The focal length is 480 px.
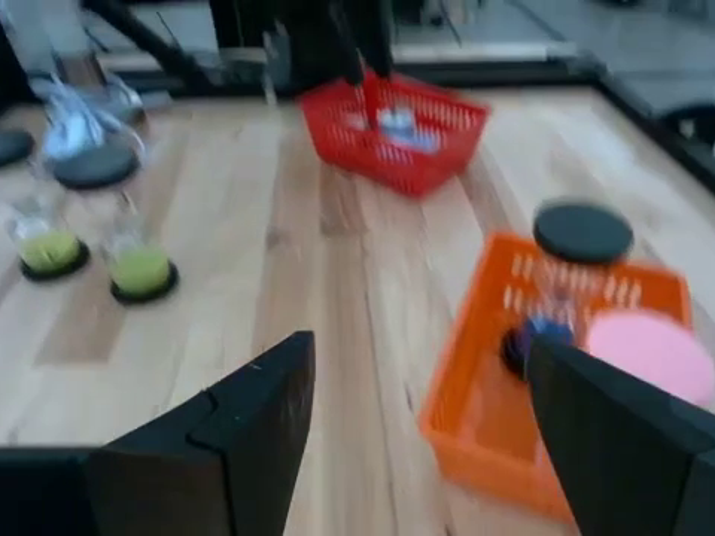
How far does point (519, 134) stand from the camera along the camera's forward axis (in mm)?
525

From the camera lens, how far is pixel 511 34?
3.59 m

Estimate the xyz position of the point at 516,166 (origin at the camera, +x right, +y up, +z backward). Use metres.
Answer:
(0.157, 0.101, -0.475)

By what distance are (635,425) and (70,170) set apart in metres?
0.30

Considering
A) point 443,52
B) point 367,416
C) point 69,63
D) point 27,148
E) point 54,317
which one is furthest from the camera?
point 443,52

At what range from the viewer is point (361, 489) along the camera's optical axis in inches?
9.42

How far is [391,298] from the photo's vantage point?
339mm

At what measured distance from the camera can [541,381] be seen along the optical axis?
0.10m

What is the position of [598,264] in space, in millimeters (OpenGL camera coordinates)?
(108, 2, -214)

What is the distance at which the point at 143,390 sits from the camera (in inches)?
11.24

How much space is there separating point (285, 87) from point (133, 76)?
19.7 centimetres

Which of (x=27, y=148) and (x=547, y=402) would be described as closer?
(x=547, y=402)

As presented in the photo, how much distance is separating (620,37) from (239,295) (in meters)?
4.21

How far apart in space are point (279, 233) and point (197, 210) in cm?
8.2

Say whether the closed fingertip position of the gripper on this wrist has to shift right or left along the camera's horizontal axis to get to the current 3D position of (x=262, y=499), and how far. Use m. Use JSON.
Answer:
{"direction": "left", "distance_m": 0.029}

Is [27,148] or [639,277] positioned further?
[27,148]

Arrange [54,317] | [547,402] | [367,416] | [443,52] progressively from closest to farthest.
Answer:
[547,402] < [367,416] < [54,317] < [443,52]

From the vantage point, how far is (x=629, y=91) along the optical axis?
576mm

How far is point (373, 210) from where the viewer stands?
42.1 cm

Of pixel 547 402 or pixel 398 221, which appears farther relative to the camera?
pixel 398 221

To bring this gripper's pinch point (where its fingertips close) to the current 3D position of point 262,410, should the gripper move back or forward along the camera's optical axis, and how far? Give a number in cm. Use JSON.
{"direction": "back", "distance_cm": 3.7}

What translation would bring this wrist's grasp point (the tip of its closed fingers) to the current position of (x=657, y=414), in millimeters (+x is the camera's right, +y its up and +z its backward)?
(28, -1, 42)

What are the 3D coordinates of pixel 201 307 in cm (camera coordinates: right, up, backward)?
(-10.6, -2.7, -33.6)

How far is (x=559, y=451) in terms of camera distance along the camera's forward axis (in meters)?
0.09

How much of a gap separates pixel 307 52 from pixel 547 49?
0.36 m

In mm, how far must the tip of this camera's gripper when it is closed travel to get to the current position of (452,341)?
132

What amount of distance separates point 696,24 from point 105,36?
15.281 ft
